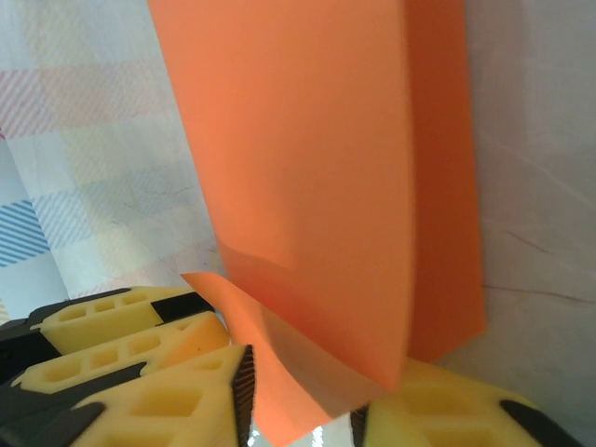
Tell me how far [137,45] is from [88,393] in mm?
116

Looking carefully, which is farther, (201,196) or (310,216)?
(201,196)

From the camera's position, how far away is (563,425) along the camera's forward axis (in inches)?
2.62

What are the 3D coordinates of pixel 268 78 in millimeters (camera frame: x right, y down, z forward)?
(-5, -31, 78)

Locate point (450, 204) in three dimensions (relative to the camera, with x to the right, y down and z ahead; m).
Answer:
(0.027, -0.003, 0.062)

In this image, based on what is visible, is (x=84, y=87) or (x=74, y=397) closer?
(x=74, y=397)

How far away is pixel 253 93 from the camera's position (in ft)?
0.27

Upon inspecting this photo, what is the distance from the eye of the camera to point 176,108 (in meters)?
0.13

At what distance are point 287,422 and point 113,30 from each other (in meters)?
0.16

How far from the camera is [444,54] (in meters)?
0.06

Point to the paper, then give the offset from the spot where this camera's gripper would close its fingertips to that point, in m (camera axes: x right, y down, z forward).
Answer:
(307, 168), offset (0.001, -0.047, -0.017)

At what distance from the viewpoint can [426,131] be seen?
0.191 feet

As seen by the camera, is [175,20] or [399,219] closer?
[399,219]

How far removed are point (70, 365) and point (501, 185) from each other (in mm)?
127

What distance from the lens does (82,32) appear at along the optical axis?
163 millimetres

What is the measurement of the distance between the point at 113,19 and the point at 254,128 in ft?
0.32

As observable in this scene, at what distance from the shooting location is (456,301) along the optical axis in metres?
0.07

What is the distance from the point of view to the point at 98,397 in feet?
0.21
